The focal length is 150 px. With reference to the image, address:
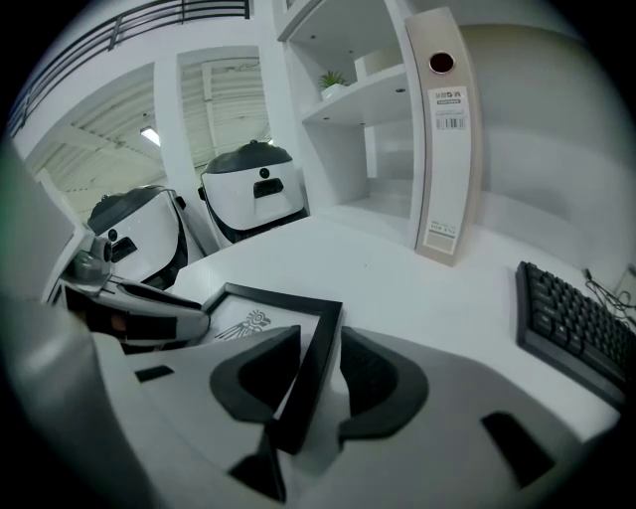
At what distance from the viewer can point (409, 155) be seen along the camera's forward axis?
38.5 cm

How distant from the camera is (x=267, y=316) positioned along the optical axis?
0.430ft

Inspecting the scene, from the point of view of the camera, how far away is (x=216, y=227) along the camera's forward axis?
77.1cm

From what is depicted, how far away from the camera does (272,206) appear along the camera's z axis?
773mm

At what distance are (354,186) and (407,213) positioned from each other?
0.199 m

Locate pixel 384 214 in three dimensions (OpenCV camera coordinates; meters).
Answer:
(0.148, -0.095, 0.331)

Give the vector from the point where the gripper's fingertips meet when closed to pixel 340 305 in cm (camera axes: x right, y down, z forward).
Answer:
(2.5, -0.7, 2.3)

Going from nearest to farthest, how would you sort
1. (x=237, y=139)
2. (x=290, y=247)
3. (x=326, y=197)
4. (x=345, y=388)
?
(x=345, y=388), (x=290, y=247), (x=326, y=197), (x=237, y=139)

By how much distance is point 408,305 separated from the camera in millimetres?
130

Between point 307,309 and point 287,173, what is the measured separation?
836 millimetres

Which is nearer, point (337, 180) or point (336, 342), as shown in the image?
point (336, 342)

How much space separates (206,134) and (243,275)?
4.601 metres

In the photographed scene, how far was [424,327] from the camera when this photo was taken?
107 mm

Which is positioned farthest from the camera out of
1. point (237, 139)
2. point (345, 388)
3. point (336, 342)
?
point (237, 139)

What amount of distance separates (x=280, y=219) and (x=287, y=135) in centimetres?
68.6

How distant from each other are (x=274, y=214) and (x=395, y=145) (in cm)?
64.4

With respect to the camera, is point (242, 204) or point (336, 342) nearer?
point (336, 342)

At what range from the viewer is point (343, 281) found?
174 mm

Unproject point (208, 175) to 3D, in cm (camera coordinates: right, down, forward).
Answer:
(-57.2, -40.4, 60.8)

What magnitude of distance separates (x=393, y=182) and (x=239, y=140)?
5.490 meters

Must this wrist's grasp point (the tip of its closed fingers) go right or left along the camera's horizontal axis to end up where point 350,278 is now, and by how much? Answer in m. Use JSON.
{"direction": "right", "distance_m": 0.042}

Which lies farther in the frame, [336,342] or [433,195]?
[433,195]

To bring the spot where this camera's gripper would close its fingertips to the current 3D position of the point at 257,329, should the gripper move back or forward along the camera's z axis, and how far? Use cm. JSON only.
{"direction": "forward", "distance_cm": 2.4}

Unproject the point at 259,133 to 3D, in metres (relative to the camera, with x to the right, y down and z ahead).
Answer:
(-1.862, -3.710, 3.689)

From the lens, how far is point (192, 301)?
0.134 meters

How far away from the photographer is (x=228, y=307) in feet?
0.475

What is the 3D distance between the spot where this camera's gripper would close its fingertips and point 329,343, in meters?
0.020
